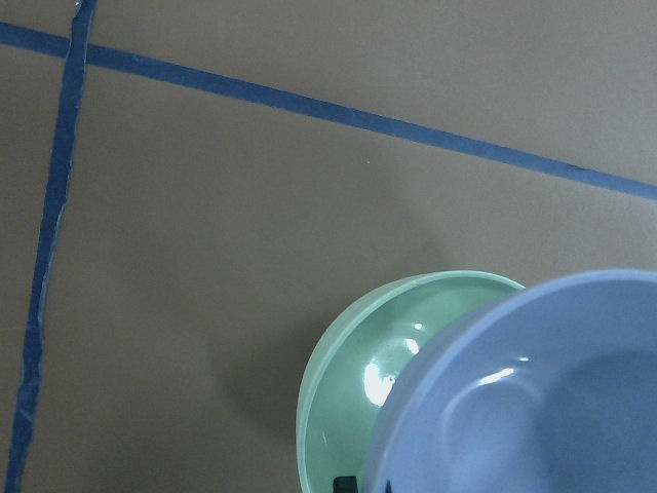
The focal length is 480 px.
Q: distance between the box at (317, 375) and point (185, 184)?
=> I don't see the box anywhere in the frame.
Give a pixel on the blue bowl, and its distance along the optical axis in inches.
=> (534, 401), 7.7 inches
